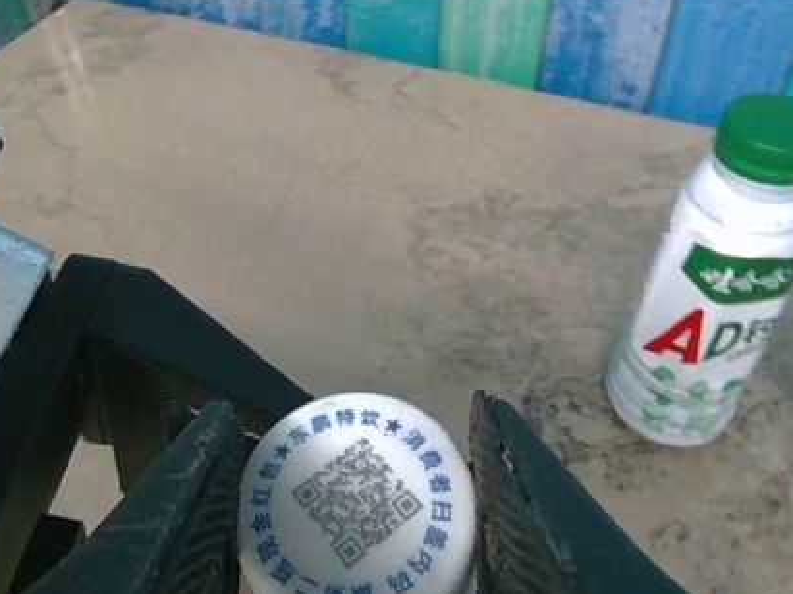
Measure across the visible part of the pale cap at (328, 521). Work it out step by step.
Physical span ≈ 2.7 cm
Endpoints: (238, 521), (475, 521)
Apparent span = 475 - 238 = 237 px
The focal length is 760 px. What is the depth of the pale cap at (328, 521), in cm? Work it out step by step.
Distance from the camera = focal length × physical span / apparent span = 760 × 2.7 / 237 = 8.7 cm
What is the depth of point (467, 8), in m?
0.67
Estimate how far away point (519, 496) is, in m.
0.07
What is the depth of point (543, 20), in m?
0.64
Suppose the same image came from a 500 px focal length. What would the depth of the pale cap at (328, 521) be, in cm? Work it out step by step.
Distance from the camera = focal length × physical span / apparent span = 500 × 2.7 / 237 = 5.7 cm
